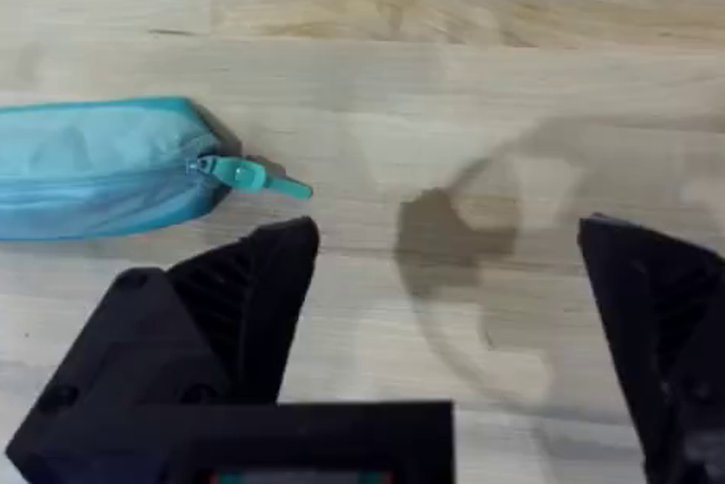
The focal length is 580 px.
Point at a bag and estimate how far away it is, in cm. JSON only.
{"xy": [75, 170], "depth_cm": 30.0}
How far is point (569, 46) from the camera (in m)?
0.347
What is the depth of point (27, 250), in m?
0.389
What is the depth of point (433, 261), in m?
0.358
